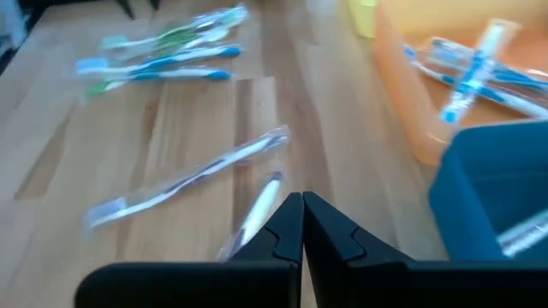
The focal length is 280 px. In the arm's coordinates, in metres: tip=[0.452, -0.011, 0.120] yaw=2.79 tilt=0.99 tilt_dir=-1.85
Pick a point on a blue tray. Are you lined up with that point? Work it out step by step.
Blue tray: pixel (490, 186)
Going straight down, the gripper lands at: (311, 272)
Gap right in the image ~ 0.152 m
Gap up in the image ~ 0.063 m
Image right, in the arm's axes = (cos(yaw), sin(yaw)) = (cos(2.79), sin(2.79)) = (-0.939, 0.344)
Image up, in the arm's axes = (-sin(yaw), cos(yaw)) = (-0.344, -0.939)
Move = gap right * image right + gap up * image up = 0.152 * (-0.939, 0.344) + 0.063 * (-0.344, -0.939) = (-0.164, -0.007) m
Target = tip + move = (0.452, -0.011) + (-0.164, -0.007) = (0.288, -0.018) m
Distance to move = sqrt((-0.164)**2 + (-0.007)**2) = 0.164 m
Lined up (within 0.02 m)? 0.164 >= 0.02, so no
